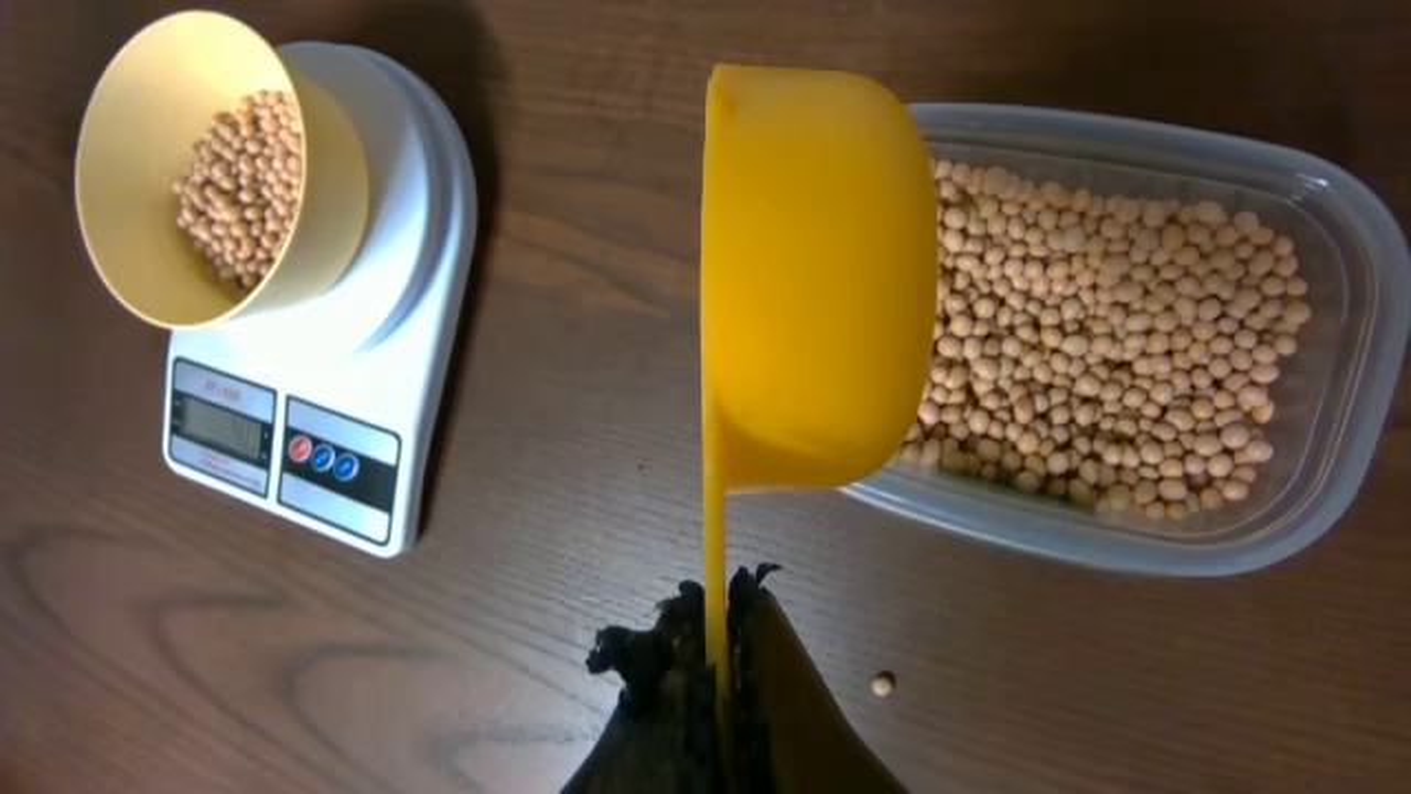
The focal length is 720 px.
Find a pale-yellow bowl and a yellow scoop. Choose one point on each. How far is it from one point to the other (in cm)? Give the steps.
Pale-yellow bowl: at (199, 62), depth ≈ 28.8 cm
Yellow scoop: at (816, 190), depth ≈ 8.4 cm
Gap across the image ≈ 24.3 cm
Depth gap = 28.8 - 8.4 = 20.4 cm
Total distance = √(gap across the image² + depth gap²) = √(24.3² + 20.4²) = 31.7 cm
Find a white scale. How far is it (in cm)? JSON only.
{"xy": [305, 384], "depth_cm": 33.0}
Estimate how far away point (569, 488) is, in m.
0.317
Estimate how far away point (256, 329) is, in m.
0.329
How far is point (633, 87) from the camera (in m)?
0.306
